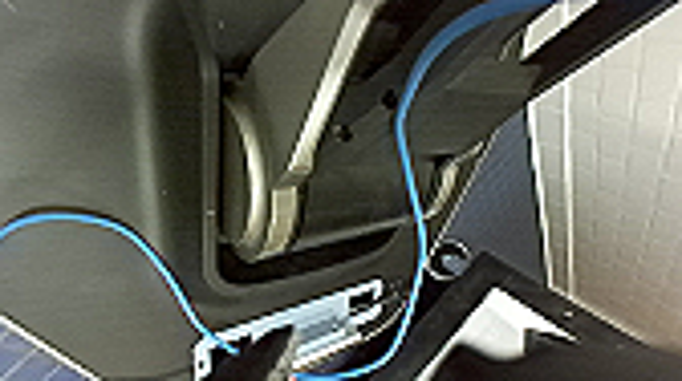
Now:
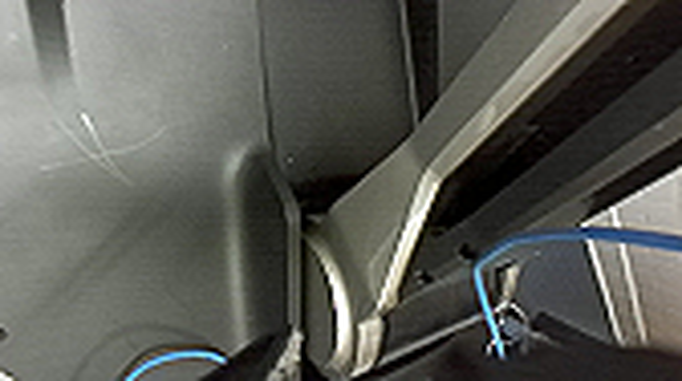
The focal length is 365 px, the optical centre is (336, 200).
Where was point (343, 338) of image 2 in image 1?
[254, 210]
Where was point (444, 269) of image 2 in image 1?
[365, 120]
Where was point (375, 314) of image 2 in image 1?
[286, 178]
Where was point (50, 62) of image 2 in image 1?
out of view
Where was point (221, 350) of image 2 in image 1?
[127, 223]
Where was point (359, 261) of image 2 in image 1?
[277, 120]
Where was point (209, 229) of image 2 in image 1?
[110, 80]
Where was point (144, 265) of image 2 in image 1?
[23, 109]
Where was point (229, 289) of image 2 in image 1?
[137, 157]
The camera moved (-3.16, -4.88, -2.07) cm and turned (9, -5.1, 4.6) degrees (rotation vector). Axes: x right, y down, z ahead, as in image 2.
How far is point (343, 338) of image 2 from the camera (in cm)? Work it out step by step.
In image 1: (254, 210)
Lens distortion: small
Without the rotation = (254, 210) rotated by (-9, 5.1, -4.6) degrees = (290, 273)
Shift in y = 273 - 338 = -65 px
Pixels from centre = 273 - 200 = 73 px
Depth = (focal length · move down - pixels from centre · move ahead) / shift = (365 · (-4.88) - 73 · (-2.07)) / (-65) = (-1781.2 - (-151.11)) / (-65) = -1630.09 / (-65) = 25.1 cm
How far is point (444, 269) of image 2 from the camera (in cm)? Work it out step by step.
In image 1: (365, 120)
Lens distortion: small
Without the rotation = (365, 120) rotated by (-9, 5.1, -4.6) degrees = (393, 175)
Shift in y = 175 - 269 = -94 px
Pixels from centre = 175 - 200 = -25 px
Depth = (focal length · move down - pixels from centre · move ahead) / shift = (365 · (-4.88) - (-25) · (-2.07)) / (-94) = (-1781.2 - 51.75) / (-94) = -1832.95 / (-94) = 19.5 cm
